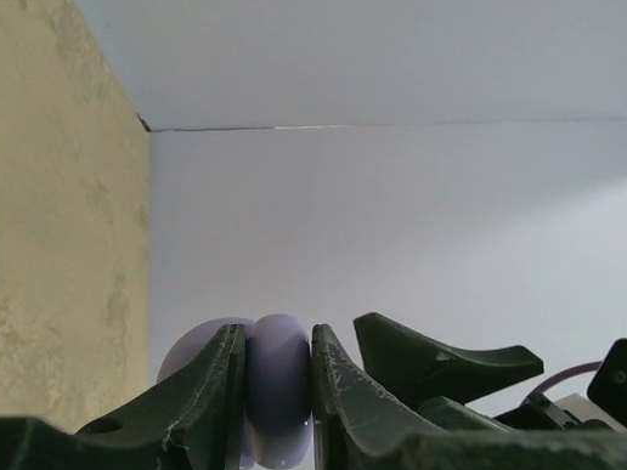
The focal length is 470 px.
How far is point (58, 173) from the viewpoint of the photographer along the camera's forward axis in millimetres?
423

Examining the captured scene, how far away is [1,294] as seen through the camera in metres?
0.318

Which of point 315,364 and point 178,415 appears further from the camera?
point 315,364

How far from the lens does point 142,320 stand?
0.680 meters

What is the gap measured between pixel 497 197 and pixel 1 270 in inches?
30.40

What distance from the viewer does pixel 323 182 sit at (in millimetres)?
828

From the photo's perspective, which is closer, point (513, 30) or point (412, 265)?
point (513, 30)

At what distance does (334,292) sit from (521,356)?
0.518 m

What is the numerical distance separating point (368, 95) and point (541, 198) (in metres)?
0.376

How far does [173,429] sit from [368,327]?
0.572 ft

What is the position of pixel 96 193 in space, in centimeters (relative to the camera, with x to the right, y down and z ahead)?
(-24.0, -4.5, 51.7)

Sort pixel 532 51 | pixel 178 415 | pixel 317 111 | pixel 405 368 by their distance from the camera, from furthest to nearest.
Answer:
pixel 317 111
pixel 532 51
pixel 405 368
pixel 178 415

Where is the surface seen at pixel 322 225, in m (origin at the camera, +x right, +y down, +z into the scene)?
(0.015, -0.016, 0.808)

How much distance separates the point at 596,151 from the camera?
896mm

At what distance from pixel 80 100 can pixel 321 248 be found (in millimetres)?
433

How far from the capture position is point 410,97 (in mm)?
775

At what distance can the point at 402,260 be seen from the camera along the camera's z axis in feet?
2.656

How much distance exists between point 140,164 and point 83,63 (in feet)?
0.748

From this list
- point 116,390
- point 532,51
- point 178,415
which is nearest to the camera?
point 178,415

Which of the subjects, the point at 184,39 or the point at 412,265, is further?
the point at 412,265

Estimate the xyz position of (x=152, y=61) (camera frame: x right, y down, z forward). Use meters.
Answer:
(-0.213, -0.230, 0.628)

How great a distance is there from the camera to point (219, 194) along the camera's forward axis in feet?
2.629

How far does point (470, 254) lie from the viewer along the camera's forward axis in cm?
82.7
